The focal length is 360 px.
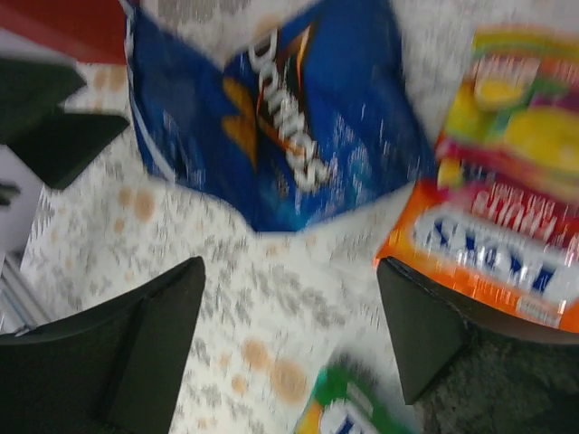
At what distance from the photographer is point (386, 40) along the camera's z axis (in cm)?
24.7

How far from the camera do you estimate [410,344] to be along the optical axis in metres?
0.110

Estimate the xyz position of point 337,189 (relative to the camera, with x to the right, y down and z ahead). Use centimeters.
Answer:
(3.6, -2.5, 28.2)

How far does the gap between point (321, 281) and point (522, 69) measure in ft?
0.669

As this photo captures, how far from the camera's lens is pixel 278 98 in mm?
285

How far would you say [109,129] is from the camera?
0.853 ft

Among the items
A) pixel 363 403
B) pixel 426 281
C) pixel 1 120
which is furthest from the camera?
pixel 363 403

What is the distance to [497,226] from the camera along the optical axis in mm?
215

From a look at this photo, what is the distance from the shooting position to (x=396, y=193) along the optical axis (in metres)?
0.271

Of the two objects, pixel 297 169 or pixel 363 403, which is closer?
pixel 363 403

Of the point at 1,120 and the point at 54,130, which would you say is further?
the point at 54,130

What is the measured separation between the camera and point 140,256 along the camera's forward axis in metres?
0.425

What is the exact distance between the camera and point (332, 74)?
251mm

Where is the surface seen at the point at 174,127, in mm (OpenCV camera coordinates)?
(-72, -57, 215)

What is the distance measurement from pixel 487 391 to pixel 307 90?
240mm

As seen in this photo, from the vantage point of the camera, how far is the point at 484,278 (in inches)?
8.83

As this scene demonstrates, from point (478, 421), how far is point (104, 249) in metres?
0.486

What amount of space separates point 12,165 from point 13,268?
17.9cm

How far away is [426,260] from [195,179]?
0.164m

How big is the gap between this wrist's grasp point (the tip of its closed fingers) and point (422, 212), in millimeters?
133

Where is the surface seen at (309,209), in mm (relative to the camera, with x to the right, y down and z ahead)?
(14, -10, 298)

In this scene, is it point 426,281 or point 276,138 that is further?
point 276,138

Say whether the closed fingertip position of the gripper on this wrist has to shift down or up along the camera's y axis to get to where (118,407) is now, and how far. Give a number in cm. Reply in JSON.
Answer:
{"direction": "down", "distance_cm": 2.2}

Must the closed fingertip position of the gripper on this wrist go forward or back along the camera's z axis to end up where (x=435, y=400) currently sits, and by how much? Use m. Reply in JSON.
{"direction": "back", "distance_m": 0.059}

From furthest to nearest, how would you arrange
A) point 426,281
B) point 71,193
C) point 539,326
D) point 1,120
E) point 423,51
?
point 71,193
point 423,51
point 1,120
point 426,281
point 539,326

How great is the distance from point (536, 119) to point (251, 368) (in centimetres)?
29.9

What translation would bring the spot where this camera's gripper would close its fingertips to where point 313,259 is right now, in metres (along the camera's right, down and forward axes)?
(0.019, 0.014, 0.156)
